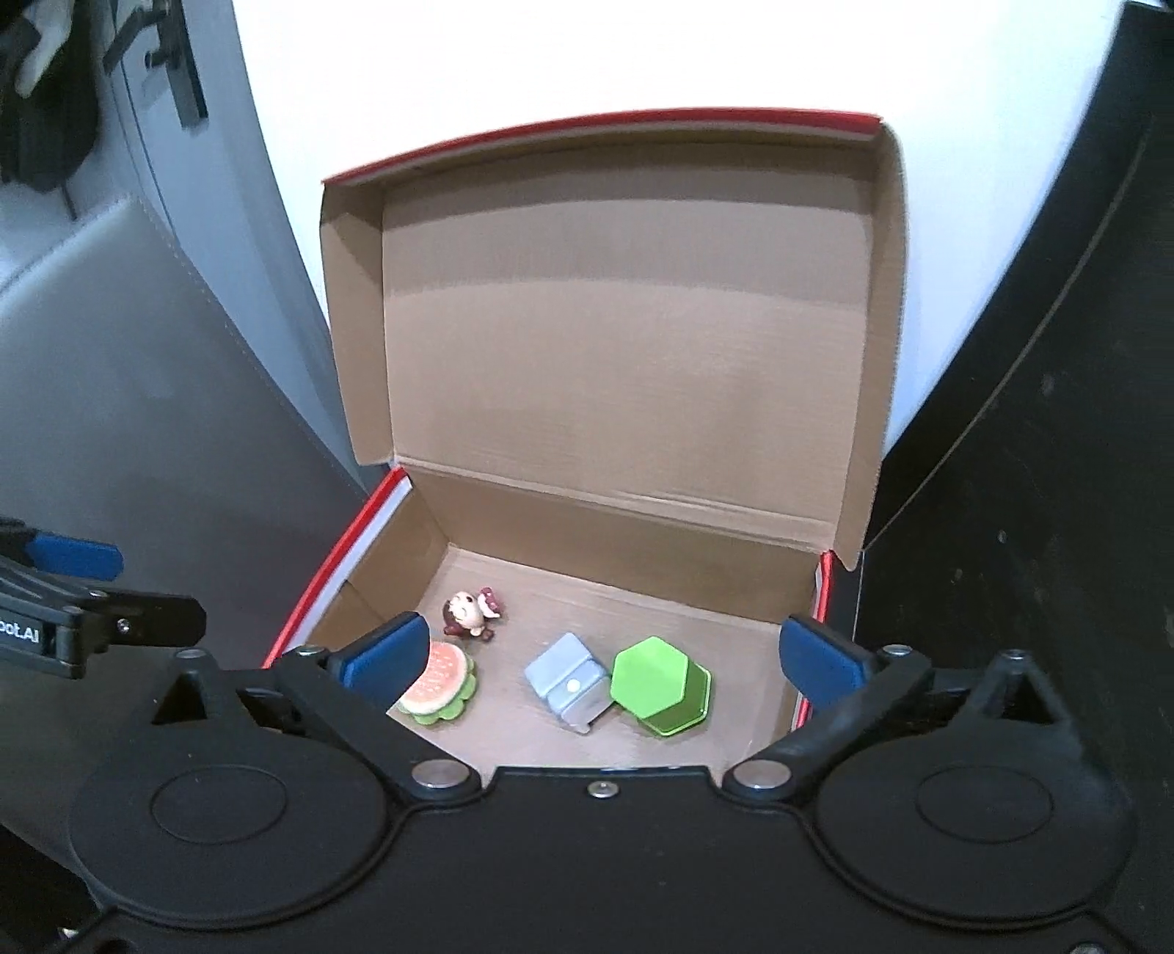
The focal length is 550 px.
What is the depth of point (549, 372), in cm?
31.4
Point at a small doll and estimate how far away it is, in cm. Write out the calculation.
Position in the image: (467, 614)
Endpoints: (443, 607), (500, 616)
Span in pixels = √((500 − 443)² + (616 − 607)²) = 58 px
Physical span ≈ 4.3 cm
Distance = focal length × physical span / span in pixels = 550 × 4.3 / 58 = 40.8 cm
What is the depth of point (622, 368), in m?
0.295
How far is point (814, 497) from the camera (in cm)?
27.4
